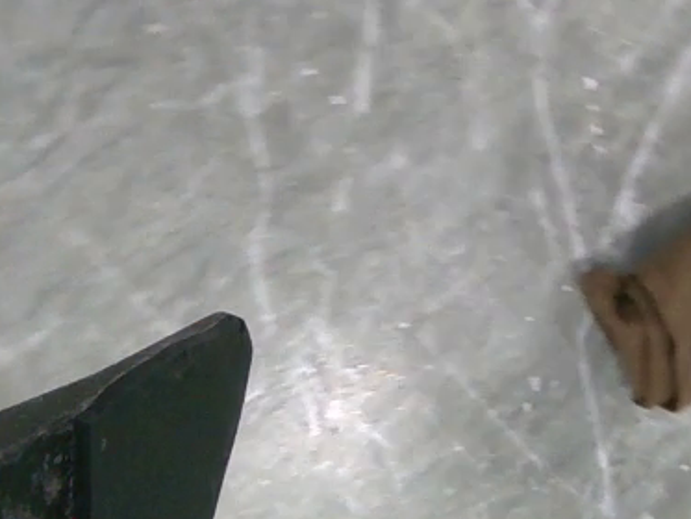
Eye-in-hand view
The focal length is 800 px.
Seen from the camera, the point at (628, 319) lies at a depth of 34.6 cm.
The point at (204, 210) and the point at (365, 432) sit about 12.6 cm from each other.
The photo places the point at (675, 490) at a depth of 40.4 cm.
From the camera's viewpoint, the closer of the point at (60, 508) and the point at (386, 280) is the point at (60, 508).
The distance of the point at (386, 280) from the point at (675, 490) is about 19.7 cm.
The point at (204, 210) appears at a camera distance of 34.9 cm.
